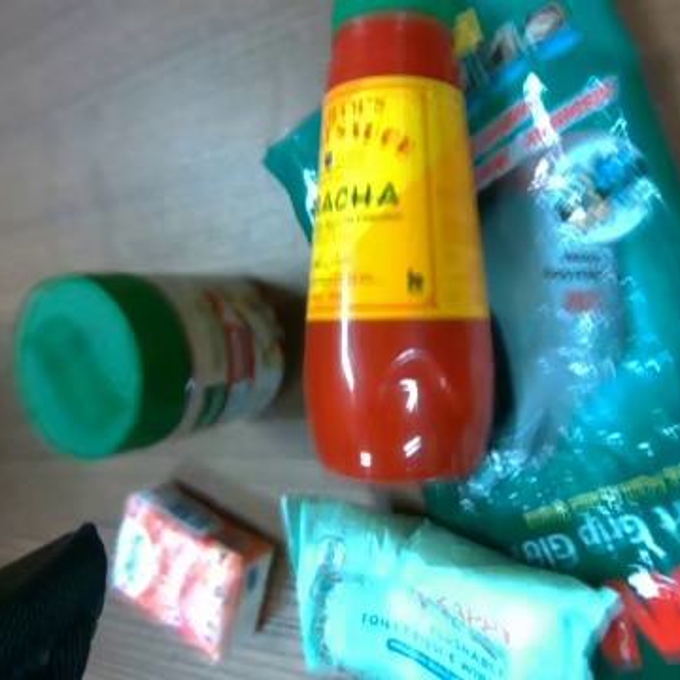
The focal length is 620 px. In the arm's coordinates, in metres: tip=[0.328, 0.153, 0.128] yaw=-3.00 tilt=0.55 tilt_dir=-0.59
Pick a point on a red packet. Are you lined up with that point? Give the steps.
Red packet: pixel (189, 563)
Where the gripper would land: (552, 420)
Gap right in the picture ≈ -0.153 m
Gap up in the picture ≈ -0.076 m
Picture right, in the arm's axes = (cos(yaw), sin(yaw)) = (cos(-3.00), sin(-3.00)) = (-0.990, -0.141)
Picture up, in the arm's axes = (-sin(yaw), cos(yaw)) = (0.141, -0.990)
Move = gap right · picture right + gap up · picture up = -0.153 · (-0.990, -0.141) + (-0.076) · (0.141, -0.990) = (0.141, 0.097) m
Target = tip + move = (0.328, 0.153) + (0.141, 0.097) = (0.469, 0.250) m
Length of the move = √(0.141² + 0.097²) = 0.171 m
Lined up (within 0.02 m)? 0.171 ≥ 0.02, so no
